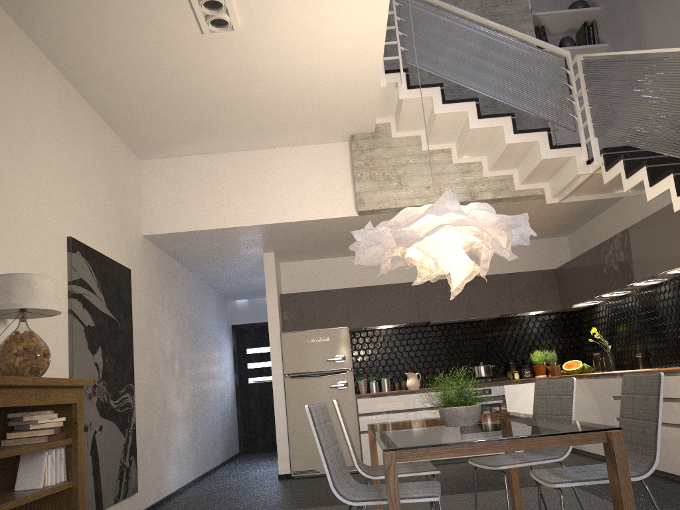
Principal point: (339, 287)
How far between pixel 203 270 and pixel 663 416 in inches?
223

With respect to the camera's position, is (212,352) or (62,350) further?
(212,352)

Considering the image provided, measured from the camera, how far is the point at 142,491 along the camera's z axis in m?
5.41

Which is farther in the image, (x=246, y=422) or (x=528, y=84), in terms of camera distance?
(x=246, y=422)

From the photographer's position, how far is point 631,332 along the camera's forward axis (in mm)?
6436

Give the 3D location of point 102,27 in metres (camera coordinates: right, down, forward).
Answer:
(-1.62, -1.77, 4.01)

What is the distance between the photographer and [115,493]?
472 cm

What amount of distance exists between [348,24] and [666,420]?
3984 millimetres

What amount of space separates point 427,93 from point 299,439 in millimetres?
4069

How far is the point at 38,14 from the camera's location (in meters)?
3.82

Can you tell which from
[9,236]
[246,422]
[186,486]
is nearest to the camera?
[9,236]

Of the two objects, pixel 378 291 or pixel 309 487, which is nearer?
pixel 309 487

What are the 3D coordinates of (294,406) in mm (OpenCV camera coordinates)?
(-537, 1401, 6938)

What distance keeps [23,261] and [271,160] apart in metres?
3.05

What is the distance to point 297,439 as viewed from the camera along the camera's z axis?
687 centimetres

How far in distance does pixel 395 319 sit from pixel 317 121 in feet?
9.24

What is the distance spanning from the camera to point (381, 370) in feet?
25.2

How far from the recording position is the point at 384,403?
23.1 feet

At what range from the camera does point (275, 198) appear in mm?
6147

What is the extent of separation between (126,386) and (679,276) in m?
5.12

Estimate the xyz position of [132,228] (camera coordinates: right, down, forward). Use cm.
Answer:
(-205, -58, 580)

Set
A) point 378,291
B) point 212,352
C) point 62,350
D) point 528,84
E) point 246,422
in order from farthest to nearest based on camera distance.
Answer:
point 246,422, point 212,352, point 378,291, point 528,84, point 62,350

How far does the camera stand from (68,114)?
458 centimetres
